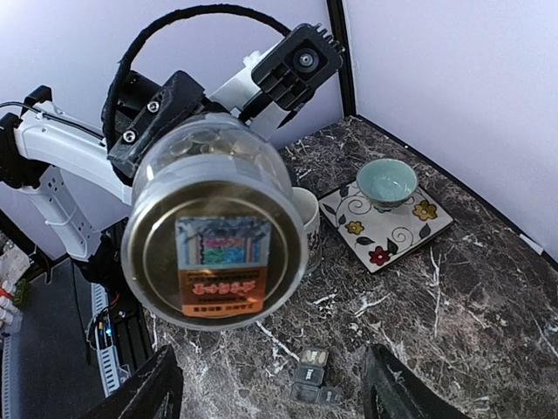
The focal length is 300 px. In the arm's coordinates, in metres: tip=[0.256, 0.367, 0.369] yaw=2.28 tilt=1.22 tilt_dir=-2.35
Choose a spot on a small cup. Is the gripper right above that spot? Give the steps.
Small cup: pixel (305, 201)
Going straight down, the gripper lands at: (271, 361)
Gap right in the image ~ 0.003 m
Gap up in the image ~ 0.306 m
Image right, in the arm's axes = (cos(yaw), sin(yaw)) = (cos(2.28), sin(2.28)) = (-0.651, 0.759)
Image up, in the arm's axes = (-sin(yaw), cos(yaw)) = (-0.759, -0.651)
Move = gap right * image right + gap up * image up = 0.003 * (-0.651, 0.759) + 0.306 * (-0.759, -0.651) = (-0.234, -0.197) m
New position = tip + move = (0.256, 0.367) + (-0.234, -0.197) = (0.022, 0.170) m
Distance to move = sqrt((-0.234)**2 + (-0.197)**2) = 0.306 m
Lined up (within 0.02 m)? 0.306 >= 0.02, so no
